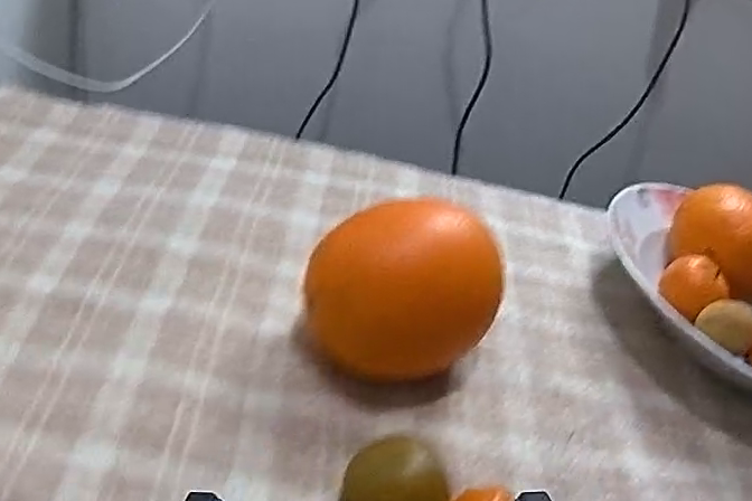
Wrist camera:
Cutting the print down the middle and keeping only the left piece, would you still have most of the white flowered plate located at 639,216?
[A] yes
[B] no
B
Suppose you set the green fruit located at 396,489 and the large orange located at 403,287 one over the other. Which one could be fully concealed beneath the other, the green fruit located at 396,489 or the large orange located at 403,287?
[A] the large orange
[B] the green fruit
B
